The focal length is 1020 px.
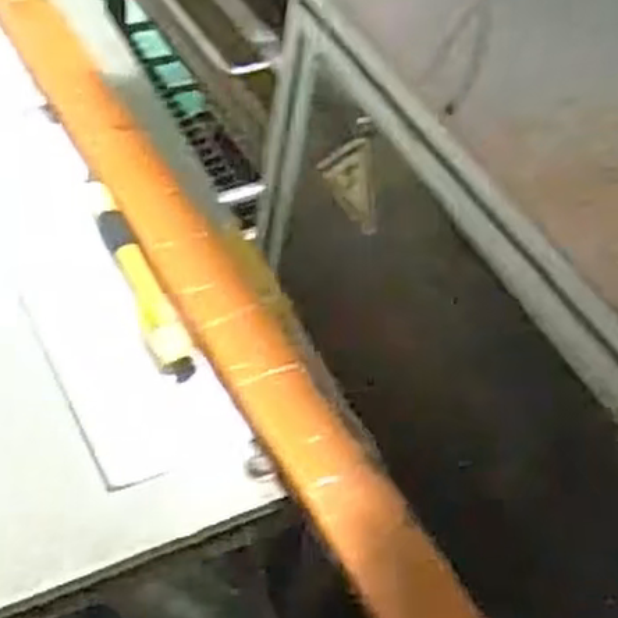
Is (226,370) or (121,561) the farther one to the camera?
(226,370)

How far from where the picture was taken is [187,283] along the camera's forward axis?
0.440 m

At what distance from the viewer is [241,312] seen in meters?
0.430

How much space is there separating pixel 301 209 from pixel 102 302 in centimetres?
14.7

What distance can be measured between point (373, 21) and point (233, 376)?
161 mm

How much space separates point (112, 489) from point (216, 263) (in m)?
0.111

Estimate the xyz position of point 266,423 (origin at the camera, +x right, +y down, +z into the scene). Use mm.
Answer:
(-17, 45, 399)

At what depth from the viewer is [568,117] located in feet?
1.140

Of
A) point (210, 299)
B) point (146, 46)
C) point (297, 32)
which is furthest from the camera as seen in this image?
point (146, 46)

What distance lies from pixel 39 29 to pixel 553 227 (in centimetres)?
31.9

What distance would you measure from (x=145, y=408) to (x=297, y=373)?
63 millimetres

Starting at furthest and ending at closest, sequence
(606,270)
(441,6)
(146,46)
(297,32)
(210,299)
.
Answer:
(146,46) → (297,32) → (210,299) → (441,6) → (606,270)

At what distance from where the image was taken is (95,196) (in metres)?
0.479

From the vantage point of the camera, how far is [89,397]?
1.358 ft

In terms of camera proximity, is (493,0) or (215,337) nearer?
(493,0)

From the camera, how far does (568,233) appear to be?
363 mm

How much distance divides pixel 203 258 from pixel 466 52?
0.477 feet

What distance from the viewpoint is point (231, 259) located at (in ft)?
1.475

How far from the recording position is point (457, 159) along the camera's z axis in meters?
0.408

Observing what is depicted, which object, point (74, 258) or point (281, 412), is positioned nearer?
point (281, 412)

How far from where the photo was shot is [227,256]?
45.0 cm

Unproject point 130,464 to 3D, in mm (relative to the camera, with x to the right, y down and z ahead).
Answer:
(-69, 60, 396)

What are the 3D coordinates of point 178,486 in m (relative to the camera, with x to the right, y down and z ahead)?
(-0.050, 0.068, 0.391)
